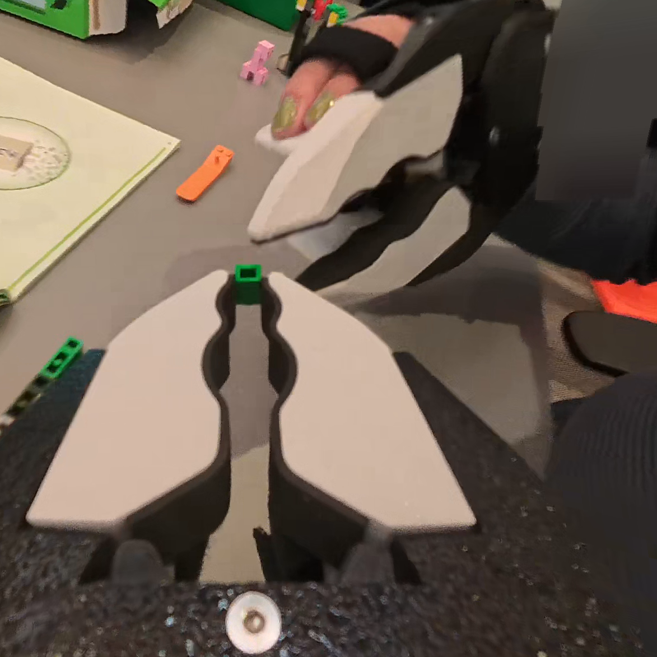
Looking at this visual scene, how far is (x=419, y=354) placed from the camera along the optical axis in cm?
31.7

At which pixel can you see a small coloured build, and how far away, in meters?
(316, 4), 0.447 meters

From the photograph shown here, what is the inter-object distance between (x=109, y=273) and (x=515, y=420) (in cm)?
27.0

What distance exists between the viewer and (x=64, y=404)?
0.075 m

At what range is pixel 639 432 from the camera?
10.53 inches

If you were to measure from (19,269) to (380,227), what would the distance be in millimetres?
200

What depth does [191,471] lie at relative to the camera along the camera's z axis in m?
0.069

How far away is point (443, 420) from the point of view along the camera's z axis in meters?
0.086

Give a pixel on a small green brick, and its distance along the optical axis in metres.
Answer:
(247, 279), 0.131 metres

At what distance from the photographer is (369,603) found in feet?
0.178

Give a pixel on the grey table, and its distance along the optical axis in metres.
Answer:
(117, 74), 0.379 metres

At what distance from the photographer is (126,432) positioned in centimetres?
7.3

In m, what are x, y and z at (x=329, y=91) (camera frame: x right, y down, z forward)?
(-0.001, -0.087, 0.163)

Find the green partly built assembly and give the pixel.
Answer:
(60, 358)

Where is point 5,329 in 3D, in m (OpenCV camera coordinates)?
(-0.167, 0.000, 0.207)

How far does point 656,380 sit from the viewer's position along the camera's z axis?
0.297m

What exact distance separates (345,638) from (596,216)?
33.8 centimetres

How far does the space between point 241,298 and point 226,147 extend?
0.290m
